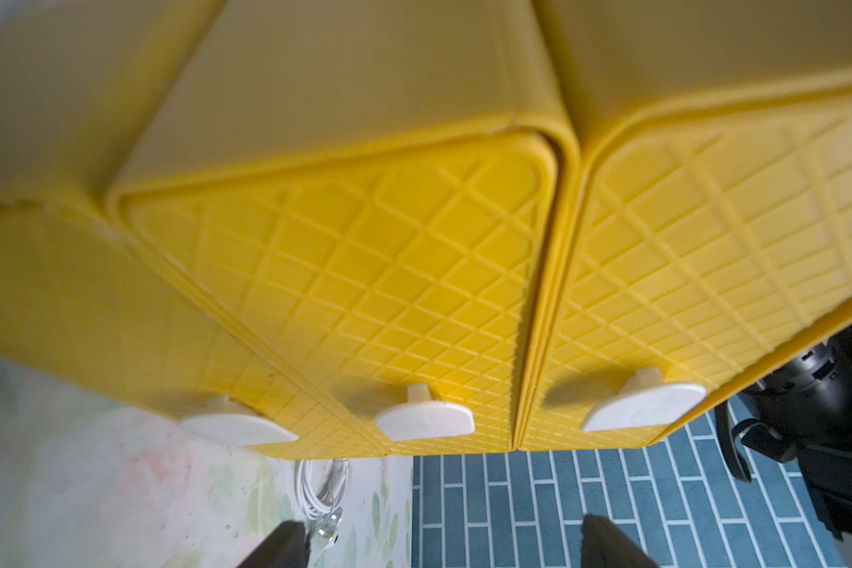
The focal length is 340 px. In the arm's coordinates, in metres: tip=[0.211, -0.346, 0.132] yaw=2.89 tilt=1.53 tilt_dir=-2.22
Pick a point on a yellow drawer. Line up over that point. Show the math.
Yellow drawer: at (349, 165)
Spot straight below the gripper: (43, 534)
Offset right in the picture ≈ -0.082 m (as if seen from straight overhead; perspective puts the point's pixel right of the landing spot)
Offset up in the picture ≈ 0.026 m
Picture right, in the arm's axes = (cos(yaw), sin(yaw)) = (cos(2.89), sin(2.89)) = (-0.969, 0.249)
Picture up, in the arm's axes = (-sin(yaw), cos(yaw)) = (-0.249, -0.969)
Move = offset right × picture right + offset up × picture up = -0.082 × (-0.969, 0.249) + 0.026 × (-0.249, -0.969) = (0.073, -0.046) m
New position = tip + move = (0.211, -0.346) + (0.073, -0.046) = (0.284, -0.392) m
Distance to move = √(0.073² + (-0.046)²) = 0.086 m
Already lined up (within 0.02 m)? 0.086 ≥ 0.02, so no
